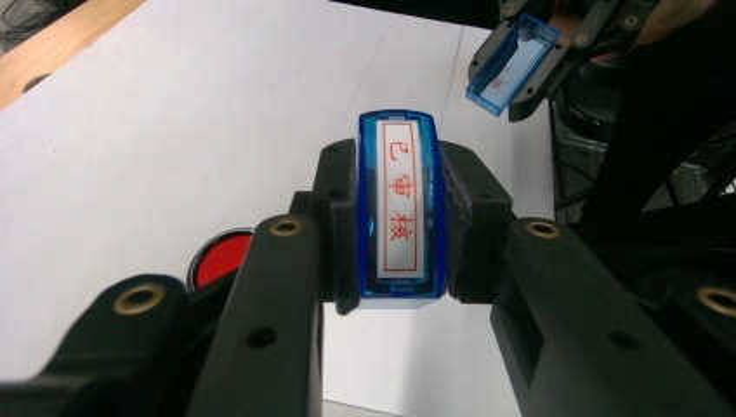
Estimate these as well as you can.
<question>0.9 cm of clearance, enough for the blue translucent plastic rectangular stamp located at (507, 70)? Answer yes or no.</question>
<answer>no</answer>
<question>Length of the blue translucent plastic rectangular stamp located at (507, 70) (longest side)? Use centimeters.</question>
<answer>approx. 5 cm</answer>
